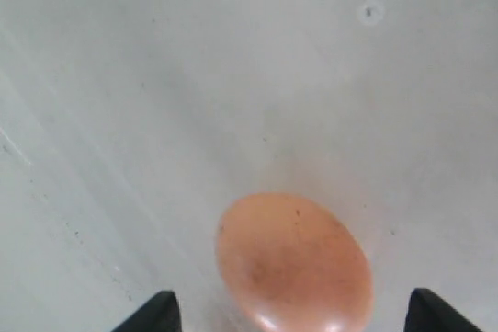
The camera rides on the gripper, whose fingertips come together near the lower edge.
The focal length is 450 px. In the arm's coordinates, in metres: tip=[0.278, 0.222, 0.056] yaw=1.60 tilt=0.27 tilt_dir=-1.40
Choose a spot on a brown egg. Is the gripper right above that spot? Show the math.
Brown egg: pixel (299, 264)
Going straight down, the gripper lands at: (303, 293)
Offset right in the image: about -0.002 m
Offset up in the image: about 0.009 m
Image right, in the arm's axes = (cos(yaw), sin(yaw)) = (cos(1.60), sin(1.60)) = (-0.029, 1.000)
Image up, in the arm's axes = (-sin(yaw), cos(yaw)) = (-1.000, -0.029)
Move = offset right * image right + offset up * image up = -0.002 * (-0.029, 1.000) + 0.009 * (-1.000, -0.029) = (-0.009, -0.002) m
Target = tip + move = (0.278, 0.222) + (-0.009, -0.002) = (0.269, 0.220) m
Length of the move = sqrt((-0.009)^2 + (-0.002)^2) = 0.009 m
Lined up (within 0.02 m)? 0.009 < 0.02, so yes
